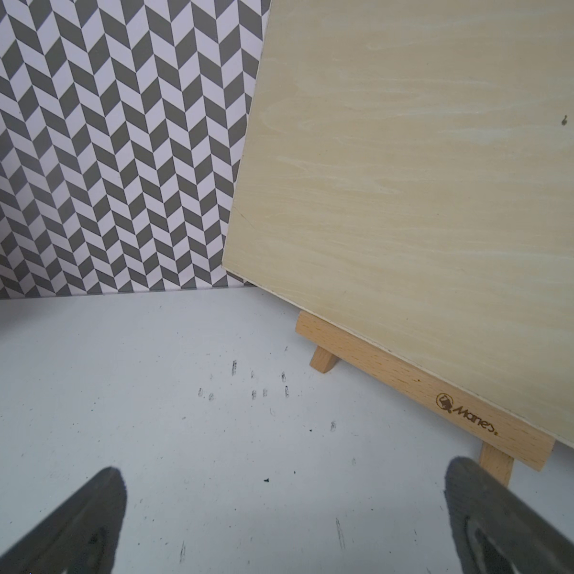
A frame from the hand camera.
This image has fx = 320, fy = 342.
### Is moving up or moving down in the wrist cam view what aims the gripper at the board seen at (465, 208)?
Up

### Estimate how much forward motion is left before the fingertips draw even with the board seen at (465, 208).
15.4 centimeters

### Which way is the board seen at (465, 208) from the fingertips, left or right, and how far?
13.3 centimeters to the right

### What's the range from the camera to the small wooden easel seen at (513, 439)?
20.2 centimeters

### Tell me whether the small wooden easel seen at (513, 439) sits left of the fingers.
No

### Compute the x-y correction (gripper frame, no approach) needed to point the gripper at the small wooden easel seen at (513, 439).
15.8 centimeters to the right, 7.8 centimeters down

